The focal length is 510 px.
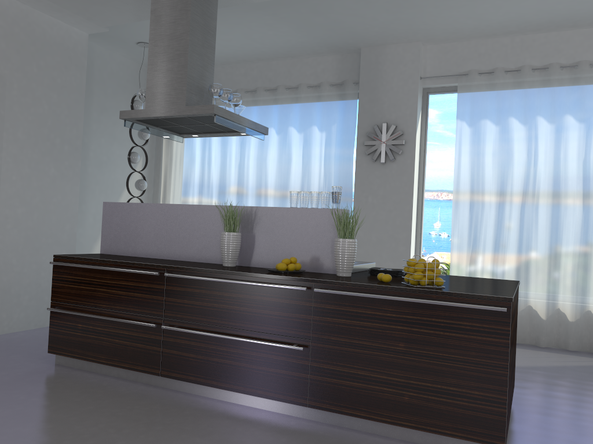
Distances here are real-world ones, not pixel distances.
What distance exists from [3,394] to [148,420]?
3.44 feet

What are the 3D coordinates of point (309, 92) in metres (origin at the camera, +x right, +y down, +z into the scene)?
(0.17, -1.74, 6.89)

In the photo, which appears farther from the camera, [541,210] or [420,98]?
[420,98]

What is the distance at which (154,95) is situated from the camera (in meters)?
4.30

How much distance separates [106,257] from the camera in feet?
13.0

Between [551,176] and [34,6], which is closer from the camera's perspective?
[34,6]

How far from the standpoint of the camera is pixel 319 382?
119 inches

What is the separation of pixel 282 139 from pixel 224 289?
13.2 feet

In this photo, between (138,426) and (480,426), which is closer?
(480,426)

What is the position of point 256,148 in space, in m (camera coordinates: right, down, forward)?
(-0.55, -1.02, 7.15)

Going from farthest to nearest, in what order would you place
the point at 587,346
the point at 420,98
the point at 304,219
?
the point at 420,98
the point at 587,346
the point at 304,219

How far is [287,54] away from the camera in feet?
22.7

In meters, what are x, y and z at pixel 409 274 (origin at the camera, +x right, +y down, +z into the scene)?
(0.67, 0.31, 3.02)

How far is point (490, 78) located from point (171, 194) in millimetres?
4708

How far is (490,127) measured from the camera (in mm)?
5907

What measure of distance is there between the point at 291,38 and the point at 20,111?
125 inches

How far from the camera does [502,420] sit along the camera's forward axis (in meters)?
2.59

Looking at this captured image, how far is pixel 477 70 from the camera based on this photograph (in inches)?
235

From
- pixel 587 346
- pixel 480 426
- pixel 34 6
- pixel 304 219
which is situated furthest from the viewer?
pixel 587 346

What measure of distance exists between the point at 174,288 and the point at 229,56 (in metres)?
4.54

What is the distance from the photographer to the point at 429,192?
6.36 m

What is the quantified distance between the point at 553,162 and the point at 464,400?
3831 millimetres

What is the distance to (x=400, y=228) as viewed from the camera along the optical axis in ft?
20.4
